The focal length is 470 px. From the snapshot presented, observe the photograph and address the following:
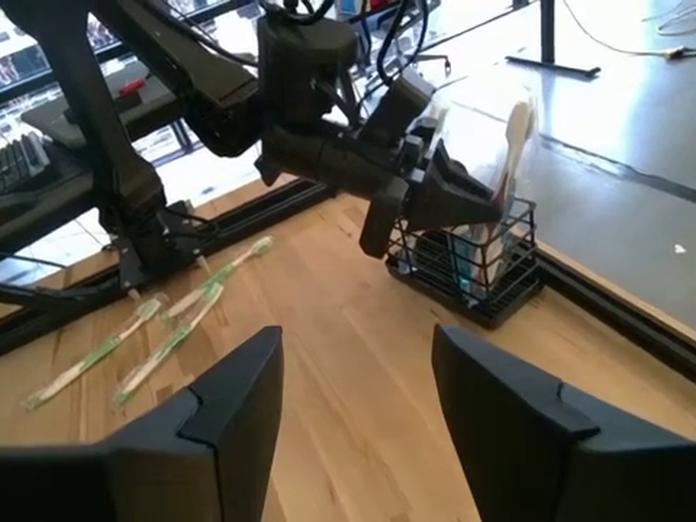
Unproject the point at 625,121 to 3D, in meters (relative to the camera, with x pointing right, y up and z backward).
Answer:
(1.376, 0.696, -2.399)

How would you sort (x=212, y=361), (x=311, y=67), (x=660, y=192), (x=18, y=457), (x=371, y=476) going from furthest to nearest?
1. (x=660, y=192)
2. (x=212, y=361)
3. (x=371, y=476)
4. (x=311, y=67)
5. (x=18, y=457)

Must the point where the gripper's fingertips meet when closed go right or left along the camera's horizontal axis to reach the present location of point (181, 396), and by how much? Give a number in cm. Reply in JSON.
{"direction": "left", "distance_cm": 2.9}

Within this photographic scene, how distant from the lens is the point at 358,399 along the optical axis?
43.4cm

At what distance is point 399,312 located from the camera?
50.9 centimetres

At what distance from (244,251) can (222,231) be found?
6.6 centimetres

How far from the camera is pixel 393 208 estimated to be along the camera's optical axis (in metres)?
0.331

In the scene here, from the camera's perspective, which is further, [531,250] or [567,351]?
[531,250]

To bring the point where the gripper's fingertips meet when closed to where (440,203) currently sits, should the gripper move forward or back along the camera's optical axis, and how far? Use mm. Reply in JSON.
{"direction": "forward", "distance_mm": 279}

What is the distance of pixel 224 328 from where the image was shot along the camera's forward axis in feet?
1.841

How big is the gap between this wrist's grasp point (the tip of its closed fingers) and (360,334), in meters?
0.394

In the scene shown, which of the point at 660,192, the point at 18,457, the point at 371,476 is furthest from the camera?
the point at 660,192

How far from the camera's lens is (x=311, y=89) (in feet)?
1.162

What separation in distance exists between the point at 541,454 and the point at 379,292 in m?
0.477

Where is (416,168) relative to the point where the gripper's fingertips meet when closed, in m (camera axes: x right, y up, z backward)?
(0.052, 0.094, -0.279)

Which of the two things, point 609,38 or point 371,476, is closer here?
point 371,476

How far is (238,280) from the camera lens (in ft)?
2.078

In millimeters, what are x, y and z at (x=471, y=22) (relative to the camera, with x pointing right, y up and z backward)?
(1032, 1998, -3974)

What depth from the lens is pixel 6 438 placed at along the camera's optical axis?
19.89 inches

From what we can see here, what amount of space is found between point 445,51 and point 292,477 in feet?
13.097

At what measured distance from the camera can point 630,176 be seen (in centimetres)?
204.6

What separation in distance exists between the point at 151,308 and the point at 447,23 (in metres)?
3.972

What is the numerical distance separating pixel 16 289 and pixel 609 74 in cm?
320.4

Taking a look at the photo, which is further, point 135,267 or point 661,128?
point 661,128

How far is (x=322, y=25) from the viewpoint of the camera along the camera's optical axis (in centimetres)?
35.6

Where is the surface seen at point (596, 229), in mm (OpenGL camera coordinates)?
(941, 119, -1833)

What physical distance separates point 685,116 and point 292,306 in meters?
2.501
